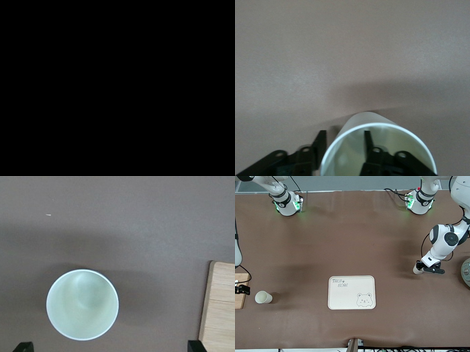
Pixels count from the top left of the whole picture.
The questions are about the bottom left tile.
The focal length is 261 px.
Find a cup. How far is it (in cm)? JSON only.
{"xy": [82, 304], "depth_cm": 35.4}
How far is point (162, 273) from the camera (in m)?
0.358
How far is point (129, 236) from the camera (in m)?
0.354
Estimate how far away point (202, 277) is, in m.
0.361
